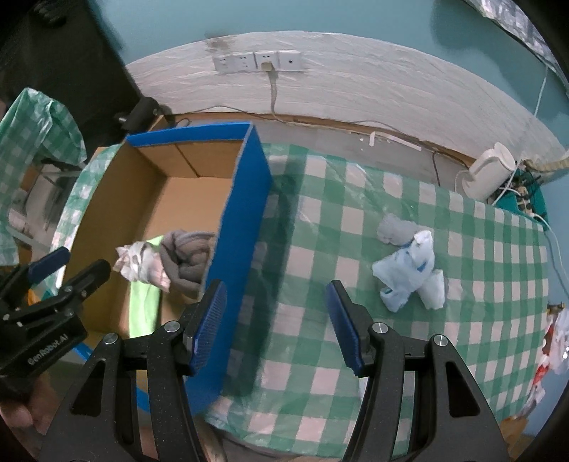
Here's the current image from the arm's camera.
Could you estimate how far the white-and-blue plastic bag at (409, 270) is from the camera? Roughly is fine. 9 inches
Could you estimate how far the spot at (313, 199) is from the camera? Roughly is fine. 11 inches
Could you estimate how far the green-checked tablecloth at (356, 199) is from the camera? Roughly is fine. 11 inches
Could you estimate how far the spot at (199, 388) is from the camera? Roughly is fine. 6 inches
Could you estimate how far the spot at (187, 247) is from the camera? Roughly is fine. 7 inches
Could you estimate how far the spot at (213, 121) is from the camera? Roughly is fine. 36 inches
